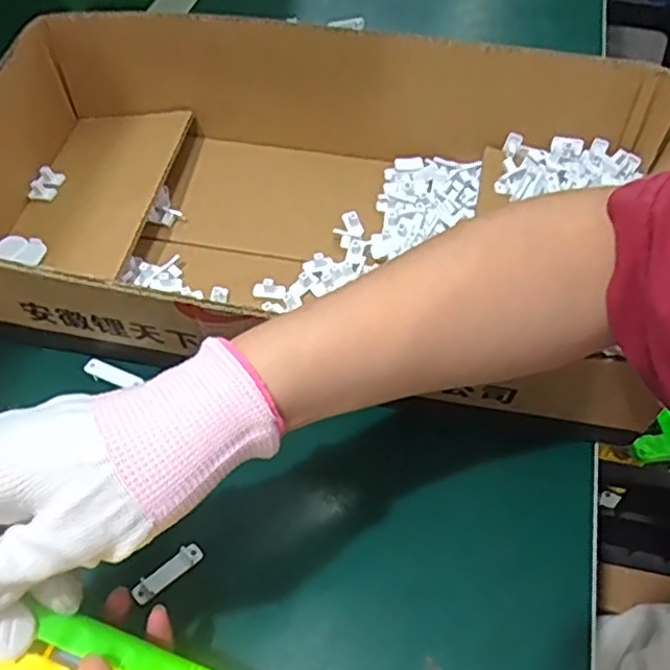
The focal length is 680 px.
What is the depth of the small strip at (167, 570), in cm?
32.8
